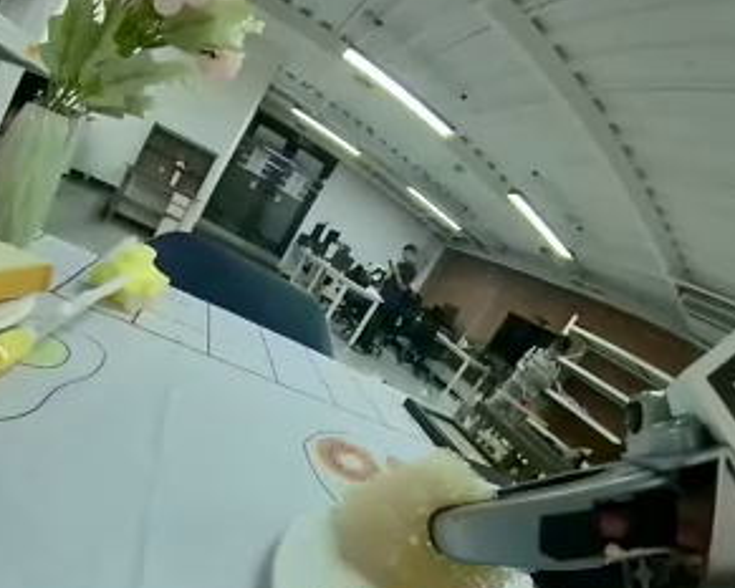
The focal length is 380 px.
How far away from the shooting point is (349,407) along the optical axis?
15.33 inches

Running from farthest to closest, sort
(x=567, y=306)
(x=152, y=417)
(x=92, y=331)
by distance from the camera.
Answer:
(x=567, y=306), (x=92, y=331), (x=152, y=417)

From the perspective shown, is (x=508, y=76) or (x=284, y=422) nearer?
(x=284, y=422)

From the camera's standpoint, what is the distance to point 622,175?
9.461ft

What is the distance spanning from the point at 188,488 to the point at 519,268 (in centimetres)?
544.0

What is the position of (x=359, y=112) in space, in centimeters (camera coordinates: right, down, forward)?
(-7.8, -226.6, 481.6)

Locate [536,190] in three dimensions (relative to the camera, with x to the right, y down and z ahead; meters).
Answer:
(1.862, -1.216, 4.252)

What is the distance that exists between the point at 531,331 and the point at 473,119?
240.5cm

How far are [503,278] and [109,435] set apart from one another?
5350 millimetres

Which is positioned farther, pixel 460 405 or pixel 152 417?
pixel 460 405

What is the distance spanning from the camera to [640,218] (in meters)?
3.065

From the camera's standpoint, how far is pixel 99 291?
23.8 cm

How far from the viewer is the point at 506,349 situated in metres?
4.390

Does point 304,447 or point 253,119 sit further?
point 253,119

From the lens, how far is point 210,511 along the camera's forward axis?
5.74 inches

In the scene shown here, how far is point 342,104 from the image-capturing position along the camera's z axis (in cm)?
490.0

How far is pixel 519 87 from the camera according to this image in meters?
3.043

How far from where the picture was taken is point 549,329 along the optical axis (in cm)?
438.3

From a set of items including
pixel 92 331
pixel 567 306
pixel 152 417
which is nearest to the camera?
pixel 152 417

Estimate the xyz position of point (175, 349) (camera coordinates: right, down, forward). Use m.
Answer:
(-0.154, 0.039, 0.286)

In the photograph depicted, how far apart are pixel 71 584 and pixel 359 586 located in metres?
0.125

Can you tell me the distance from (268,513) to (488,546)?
0.359ft

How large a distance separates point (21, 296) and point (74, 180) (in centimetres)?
520.7
